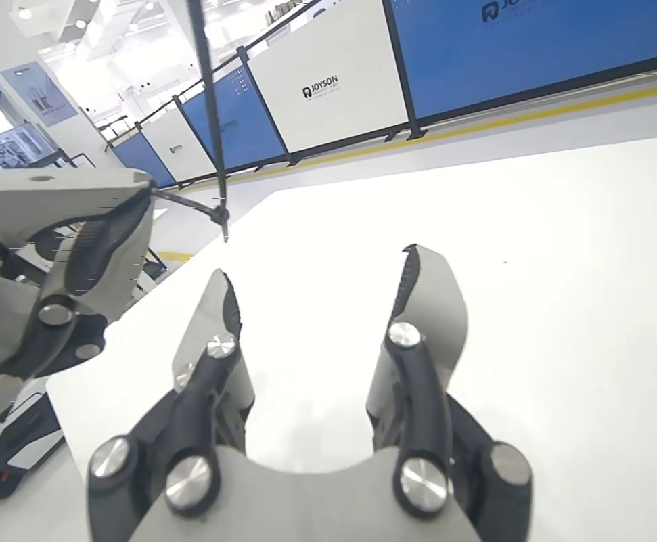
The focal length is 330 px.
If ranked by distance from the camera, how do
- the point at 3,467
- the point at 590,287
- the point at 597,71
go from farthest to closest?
the point at 597,71 → the point at 3,467 → the point at 590,287

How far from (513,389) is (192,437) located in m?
0.214

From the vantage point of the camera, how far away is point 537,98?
1877 millimetres

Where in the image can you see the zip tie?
(201, 59)

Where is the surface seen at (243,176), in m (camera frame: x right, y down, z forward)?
(-0.934, -1.065, 3.452)

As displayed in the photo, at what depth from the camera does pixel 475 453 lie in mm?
68

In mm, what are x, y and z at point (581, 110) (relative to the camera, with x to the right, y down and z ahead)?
(1326, -838, 1654)

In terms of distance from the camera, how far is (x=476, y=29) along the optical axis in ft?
5.998

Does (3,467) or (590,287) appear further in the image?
(3,467)

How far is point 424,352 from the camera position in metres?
0.081

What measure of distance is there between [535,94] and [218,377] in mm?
2432

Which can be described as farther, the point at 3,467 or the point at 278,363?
the point at 3,467

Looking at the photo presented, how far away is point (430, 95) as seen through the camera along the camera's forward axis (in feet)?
7.153

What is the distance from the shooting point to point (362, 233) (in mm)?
433

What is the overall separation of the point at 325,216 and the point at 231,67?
2956mm

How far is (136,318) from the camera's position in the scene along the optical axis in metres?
0.515

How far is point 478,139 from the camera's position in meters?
1.889

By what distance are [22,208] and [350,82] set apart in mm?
2693
